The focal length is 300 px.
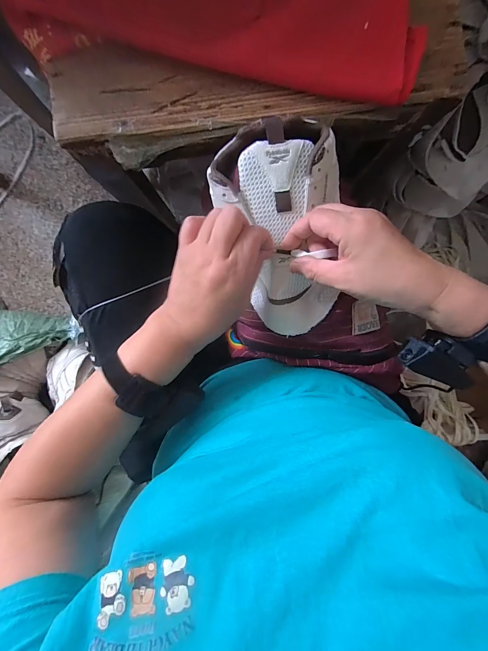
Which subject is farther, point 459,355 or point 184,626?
point 459,355

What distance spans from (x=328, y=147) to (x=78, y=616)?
397mm

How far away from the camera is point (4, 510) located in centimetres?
24.0

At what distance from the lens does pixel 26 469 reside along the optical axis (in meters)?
0.25

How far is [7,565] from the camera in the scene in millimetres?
216

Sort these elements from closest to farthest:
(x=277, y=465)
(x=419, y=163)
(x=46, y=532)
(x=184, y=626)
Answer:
(x=184, y=626) < (x=277, y=465) < (x=46, y=532) < (x=419, y=163)

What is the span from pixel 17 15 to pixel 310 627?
53.6cm

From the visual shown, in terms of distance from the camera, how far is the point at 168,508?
20.0 cm

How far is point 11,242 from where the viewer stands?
2.495ft

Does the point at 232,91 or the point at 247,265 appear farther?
the point at 232,91

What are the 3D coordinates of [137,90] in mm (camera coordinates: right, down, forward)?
(-108, -236, 302)

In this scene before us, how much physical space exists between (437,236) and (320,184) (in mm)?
584

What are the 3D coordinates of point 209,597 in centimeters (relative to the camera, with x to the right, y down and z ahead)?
(-1.9, 14.9, 16.4)

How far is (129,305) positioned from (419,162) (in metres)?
0.49

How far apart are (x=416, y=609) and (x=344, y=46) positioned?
43.1cm

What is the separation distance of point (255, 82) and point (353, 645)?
428mm

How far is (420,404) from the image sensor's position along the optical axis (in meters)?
0.65

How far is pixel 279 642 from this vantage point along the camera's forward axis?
14.5cm

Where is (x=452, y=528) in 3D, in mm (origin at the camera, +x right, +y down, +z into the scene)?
(114, 111, 164)

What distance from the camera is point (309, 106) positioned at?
1.002 feet

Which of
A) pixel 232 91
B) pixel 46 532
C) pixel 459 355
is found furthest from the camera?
pixel 232 91

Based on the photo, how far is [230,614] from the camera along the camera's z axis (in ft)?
0.51
